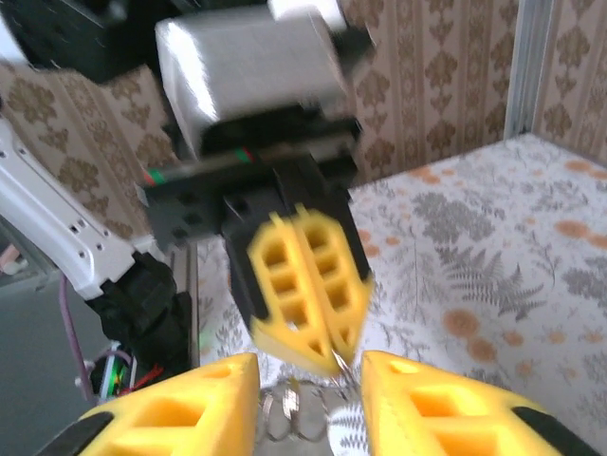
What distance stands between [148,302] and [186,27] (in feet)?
1.256

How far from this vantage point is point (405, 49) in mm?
681

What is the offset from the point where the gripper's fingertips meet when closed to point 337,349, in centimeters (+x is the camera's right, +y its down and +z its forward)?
(1.1, 1.0, 4.7)

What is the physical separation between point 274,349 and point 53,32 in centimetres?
19.4

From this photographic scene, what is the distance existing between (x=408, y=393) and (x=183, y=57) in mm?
89

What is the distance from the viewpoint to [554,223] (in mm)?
539

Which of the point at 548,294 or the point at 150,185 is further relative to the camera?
the point at 548,294

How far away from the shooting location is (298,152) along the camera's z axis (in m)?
0.161

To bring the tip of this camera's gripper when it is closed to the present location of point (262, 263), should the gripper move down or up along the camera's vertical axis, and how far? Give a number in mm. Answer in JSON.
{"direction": "up", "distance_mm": 22}

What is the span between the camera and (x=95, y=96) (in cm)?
59.9

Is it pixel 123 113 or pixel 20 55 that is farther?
pixel 123 113

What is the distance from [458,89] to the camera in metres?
0.750

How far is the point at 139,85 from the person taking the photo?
60.7 centimetres

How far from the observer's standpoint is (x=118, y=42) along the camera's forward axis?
0.186 metres

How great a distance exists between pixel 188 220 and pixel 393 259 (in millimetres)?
439

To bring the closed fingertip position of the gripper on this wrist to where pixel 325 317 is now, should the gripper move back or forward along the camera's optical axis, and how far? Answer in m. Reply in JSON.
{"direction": "forward", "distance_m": 0.048}

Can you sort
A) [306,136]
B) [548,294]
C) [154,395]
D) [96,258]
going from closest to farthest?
[154,395]
[306,136]
[96,258]
[548,294]

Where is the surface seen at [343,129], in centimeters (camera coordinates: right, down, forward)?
(1.7, -4.5, 17.2)

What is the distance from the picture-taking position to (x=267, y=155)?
0.513 feet

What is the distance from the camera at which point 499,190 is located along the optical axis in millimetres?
629

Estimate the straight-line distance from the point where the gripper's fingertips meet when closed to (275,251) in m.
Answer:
0.060

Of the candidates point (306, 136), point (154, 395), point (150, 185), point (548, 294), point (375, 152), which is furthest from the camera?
point (375, 152)

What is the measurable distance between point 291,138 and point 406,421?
123 millimetres

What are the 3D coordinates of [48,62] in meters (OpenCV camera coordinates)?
(-0.143, -0.092, 0.203)

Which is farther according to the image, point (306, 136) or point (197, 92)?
point (306, 136)

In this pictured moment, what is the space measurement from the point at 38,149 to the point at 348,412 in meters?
0.639

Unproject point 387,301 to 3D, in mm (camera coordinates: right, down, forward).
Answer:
(108, 98, 491)
